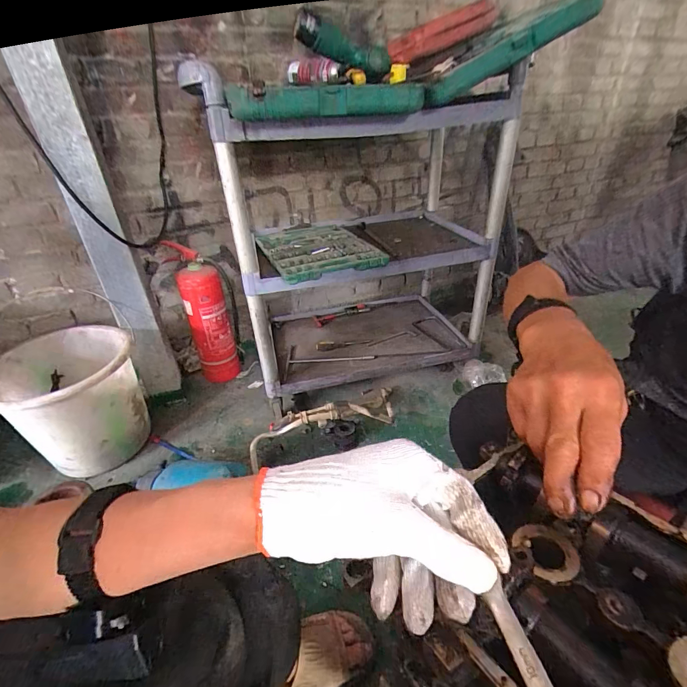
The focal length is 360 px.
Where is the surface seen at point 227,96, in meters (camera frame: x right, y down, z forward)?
(-0.201, -0.427, 0.624)

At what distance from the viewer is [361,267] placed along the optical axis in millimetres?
869

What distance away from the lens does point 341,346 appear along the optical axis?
116.8 cm

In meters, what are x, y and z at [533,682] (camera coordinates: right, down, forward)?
(0.083, 0.149, 0.158)

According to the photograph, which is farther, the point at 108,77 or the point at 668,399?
the point at 108,77

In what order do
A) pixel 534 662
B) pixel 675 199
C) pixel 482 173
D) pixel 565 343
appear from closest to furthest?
pixel 534 662 < pixel 565 343 < pixel 675 199 < pixel 482 173

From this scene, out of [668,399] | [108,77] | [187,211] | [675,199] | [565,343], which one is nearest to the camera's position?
[565,343]

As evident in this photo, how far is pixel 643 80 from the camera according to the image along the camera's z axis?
1822mm

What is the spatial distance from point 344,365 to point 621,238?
2.539 feet

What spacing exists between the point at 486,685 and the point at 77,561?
0.258 meters

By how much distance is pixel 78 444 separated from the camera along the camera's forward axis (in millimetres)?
889

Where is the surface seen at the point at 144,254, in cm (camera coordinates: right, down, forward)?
(-59.9, -26.7, 109.0)

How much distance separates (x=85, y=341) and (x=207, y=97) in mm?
729

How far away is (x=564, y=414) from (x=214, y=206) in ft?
3.636

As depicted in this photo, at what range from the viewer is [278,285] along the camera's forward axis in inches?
33.32

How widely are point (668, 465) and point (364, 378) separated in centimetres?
72.3

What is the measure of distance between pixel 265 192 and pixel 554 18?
79.4cm

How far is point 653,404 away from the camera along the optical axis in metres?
0.561

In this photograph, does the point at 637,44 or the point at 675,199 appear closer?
the point at 675,199

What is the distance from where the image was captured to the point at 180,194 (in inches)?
40.99

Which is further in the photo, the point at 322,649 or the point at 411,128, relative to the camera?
the point at 411,128

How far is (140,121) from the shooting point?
3.026ft

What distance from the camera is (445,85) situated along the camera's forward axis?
0.716m
